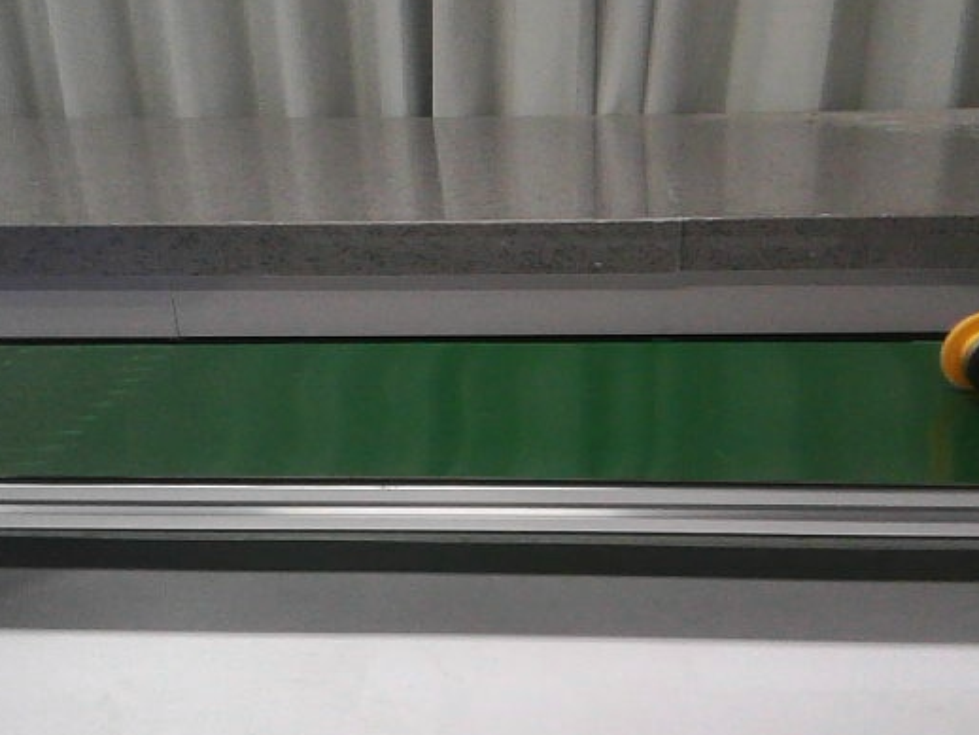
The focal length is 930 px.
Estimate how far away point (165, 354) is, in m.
0.484
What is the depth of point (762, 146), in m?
1.249
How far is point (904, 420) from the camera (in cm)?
39.7
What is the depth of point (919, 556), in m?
0.423
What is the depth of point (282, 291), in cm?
68.9
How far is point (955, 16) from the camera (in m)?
1.170
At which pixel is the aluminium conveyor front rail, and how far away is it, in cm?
(235, 511), 36.9 cm
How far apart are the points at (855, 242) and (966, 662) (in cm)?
36.3
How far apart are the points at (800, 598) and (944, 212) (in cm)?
36.3
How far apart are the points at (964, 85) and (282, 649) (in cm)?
122.8
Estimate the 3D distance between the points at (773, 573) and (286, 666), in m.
0.212
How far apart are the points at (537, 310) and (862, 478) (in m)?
0.376
